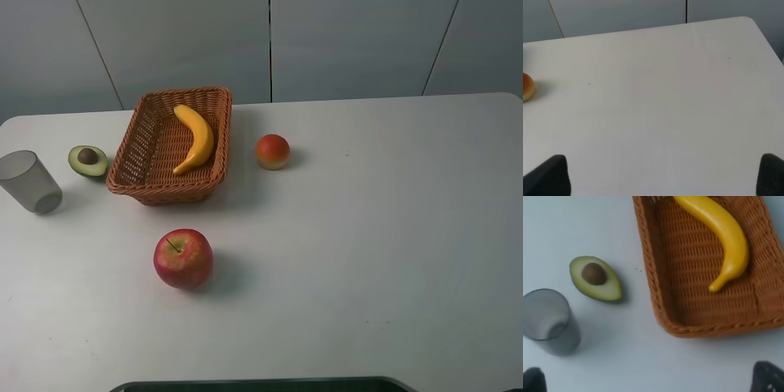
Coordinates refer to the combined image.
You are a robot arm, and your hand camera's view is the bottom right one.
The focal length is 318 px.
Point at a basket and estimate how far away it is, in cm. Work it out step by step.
Location: (654, 283)
Edges: (644, 260), (777, 236)
Apparent span = √((777 - 644)² + (260 - 236)²) = 135 px
Actual span ≈ 19.4 cm
Distance = focal length · actual span / apparent span = 318 · 19.4 / 135 = 45.7 cm
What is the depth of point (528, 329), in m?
0.41
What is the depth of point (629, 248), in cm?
54.7
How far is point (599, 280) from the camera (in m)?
0.48
